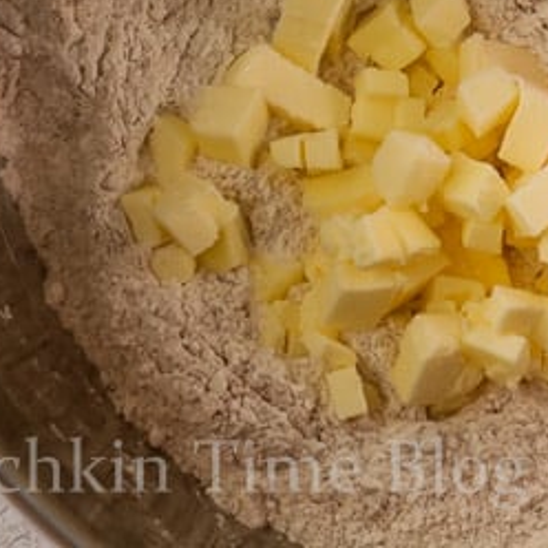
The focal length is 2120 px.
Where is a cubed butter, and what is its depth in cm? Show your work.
Location: (290, 89)
Edge pixels: (235, 60), (345, 120)
Size in pixels = sqrt((345 - 235)^2 + (120 - 60)^2) = 125 px
True size: about 2.6 cm
Distance from the camera = focal length * true size / size in pixels = 2120 * 2.6 / 125 = 44.1 cm
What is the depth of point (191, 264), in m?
0.43
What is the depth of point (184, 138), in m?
0.44
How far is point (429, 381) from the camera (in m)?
0.43
